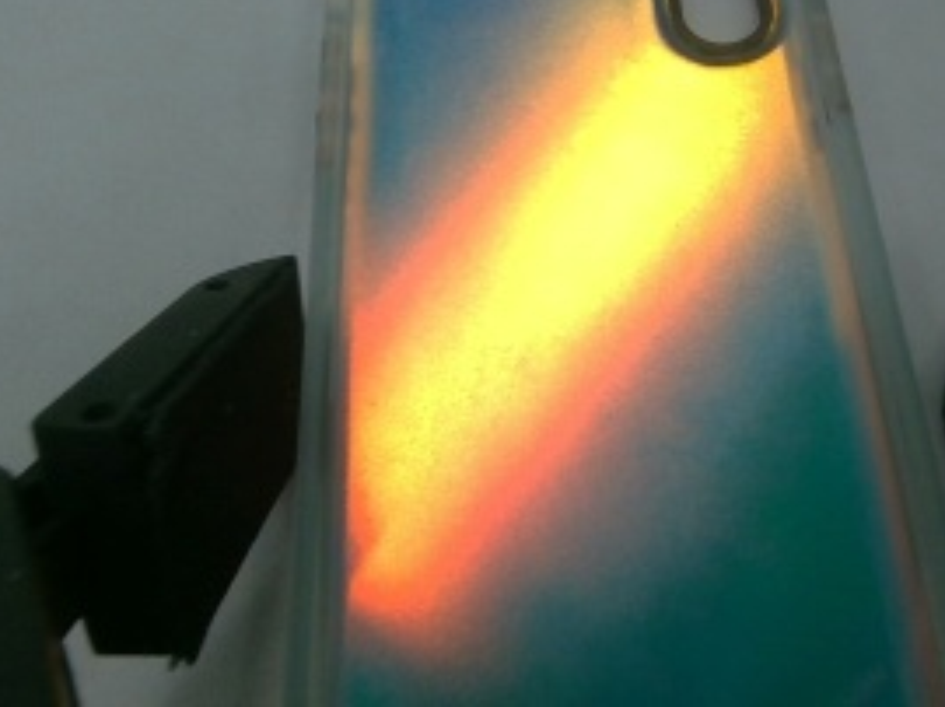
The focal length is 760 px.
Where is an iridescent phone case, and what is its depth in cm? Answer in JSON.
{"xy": [624, 516], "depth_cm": 8.8}
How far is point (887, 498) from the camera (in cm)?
8.7
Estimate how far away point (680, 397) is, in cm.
9.2
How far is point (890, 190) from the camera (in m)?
0.11
